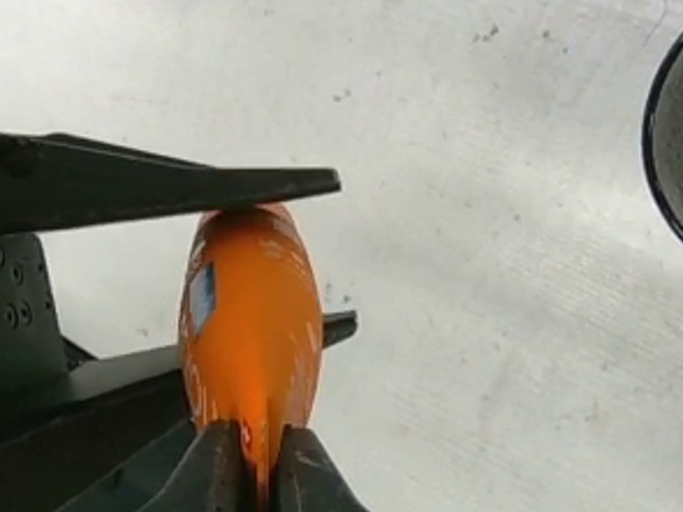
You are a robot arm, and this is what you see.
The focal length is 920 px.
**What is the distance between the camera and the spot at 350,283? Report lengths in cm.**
47.6

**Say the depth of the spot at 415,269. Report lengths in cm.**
45.6

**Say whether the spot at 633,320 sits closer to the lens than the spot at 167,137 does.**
Yes.

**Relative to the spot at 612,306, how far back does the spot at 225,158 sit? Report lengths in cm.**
9.7

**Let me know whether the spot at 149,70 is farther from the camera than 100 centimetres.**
No.

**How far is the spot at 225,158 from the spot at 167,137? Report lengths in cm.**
4.3

